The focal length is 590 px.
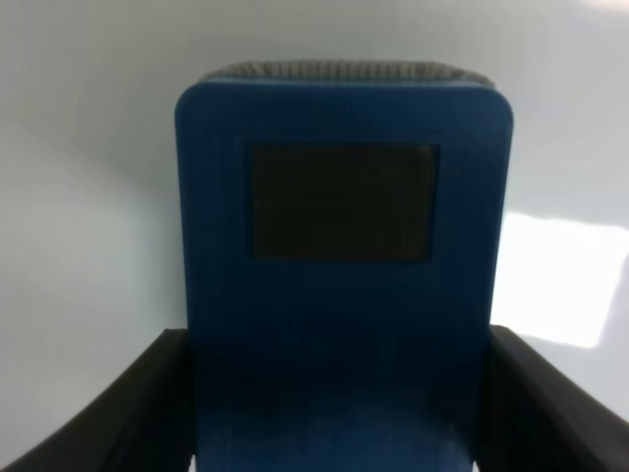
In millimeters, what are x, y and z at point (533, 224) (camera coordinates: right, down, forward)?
(61, -4, 164)

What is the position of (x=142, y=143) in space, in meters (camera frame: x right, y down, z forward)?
(-0.046, -0.026, 0.159)

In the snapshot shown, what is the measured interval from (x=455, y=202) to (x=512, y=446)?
0.137ft

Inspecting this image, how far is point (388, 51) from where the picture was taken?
0.16 meters

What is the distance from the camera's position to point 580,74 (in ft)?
0.50

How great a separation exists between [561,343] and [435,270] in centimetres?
9.1

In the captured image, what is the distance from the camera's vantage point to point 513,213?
164 millimetres

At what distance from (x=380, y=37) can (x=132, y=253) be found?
0.09 m

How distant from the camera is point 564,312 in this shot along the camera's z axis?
6.74 inches

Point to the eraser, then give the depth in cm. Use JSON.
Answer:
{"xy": [344, 295], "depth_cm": 10.4}

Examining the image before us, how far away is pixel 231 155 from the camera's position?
9.8cm

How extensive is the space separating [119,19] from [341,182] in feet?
0.29

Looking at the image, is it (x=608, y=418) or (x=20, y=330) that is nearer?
(x=608, y=418)

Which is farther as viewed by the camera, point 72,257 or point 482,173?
point 72,257

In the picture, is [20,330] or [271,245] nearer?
[271,245]

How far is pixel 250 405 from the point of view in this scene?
0.11 m

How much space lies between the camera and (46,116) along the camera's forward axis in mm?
159

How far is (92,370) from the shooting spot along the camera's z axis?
181 millimetres
